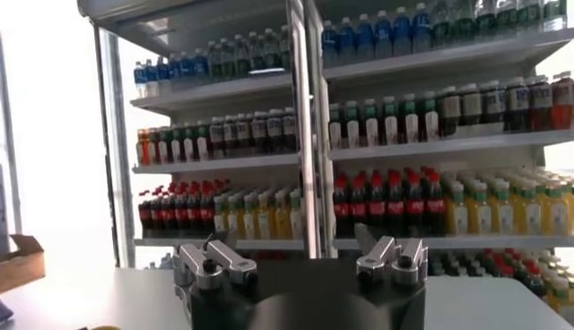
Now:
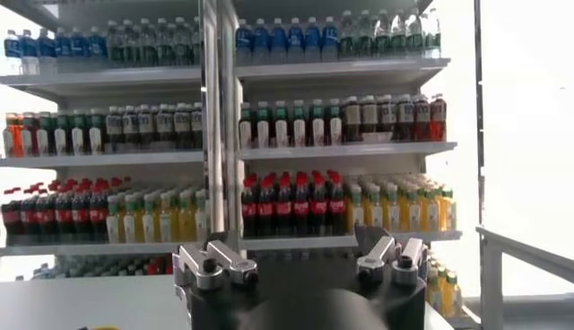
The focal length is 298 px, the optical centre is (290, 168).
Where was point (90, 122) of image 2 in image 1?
[197, 132]
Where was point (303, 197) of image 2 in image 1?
[397, 197]
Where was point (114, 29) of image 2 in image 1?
[213, 48]
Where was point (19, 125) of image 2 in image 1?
[146, 139]
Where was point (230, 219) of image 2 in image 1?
[323, 218]
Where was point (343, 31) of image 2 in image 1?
[437, 17]
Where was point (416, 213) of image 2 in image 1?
[535, 214]
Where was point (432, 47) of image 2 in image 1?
[554, 17]
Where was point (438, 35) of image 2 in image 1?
[562, 1]
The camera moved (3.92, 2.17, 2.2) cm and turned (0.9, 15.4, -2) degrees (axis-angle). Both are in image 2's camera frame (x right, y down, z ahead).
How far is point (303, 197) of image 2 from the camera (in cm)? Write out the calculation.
Same point in image 1: (397, 197)
Lens distortion: small
Corrected for the turn = (397, 197) rotated by (-0.9, -15.4, 2) degrees = (312, 202)
Shift in x = 312 - 303 = 9 px, too small to triangulate
Depth by eye ≈ 118.2 cm
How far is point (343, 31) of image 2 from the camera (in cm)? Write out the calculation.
Same point in image 1: (437, 17)
Lens distortion: small
Corrected for the turn = (437, 17) rotated by (-0.9, -15.4, 2) degrees = (351, 39)
Shift in x = 351 - 343 = 8 px, too small to triangulate
Depth by eye ≈ 124.4 cm
